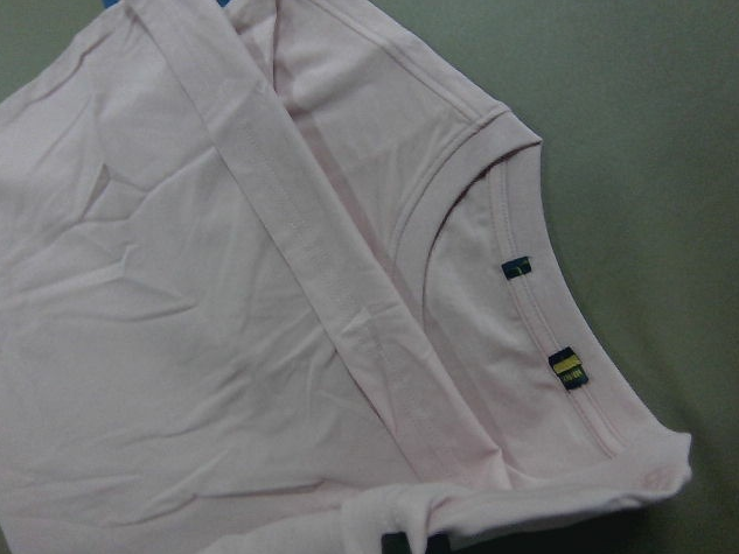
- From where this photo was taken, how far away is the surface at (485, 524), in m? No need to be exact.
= 0.18
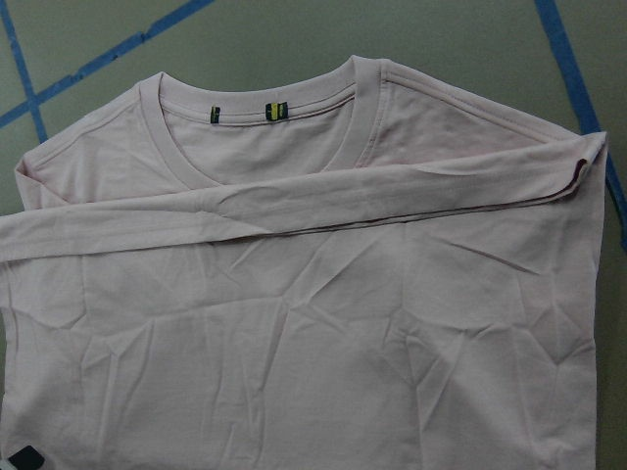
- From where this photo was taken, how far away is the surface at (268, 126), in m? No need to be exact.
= 0.32
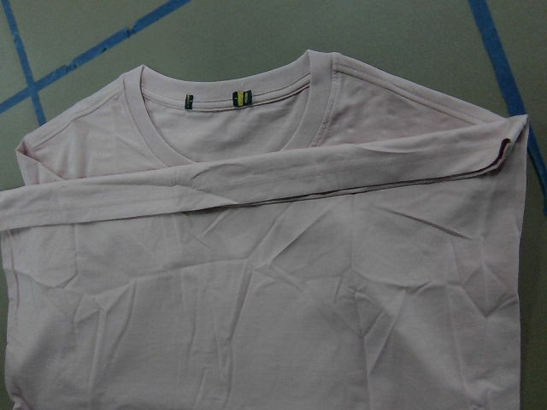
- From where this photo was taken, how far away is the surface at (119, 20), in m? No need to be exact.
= 0.36
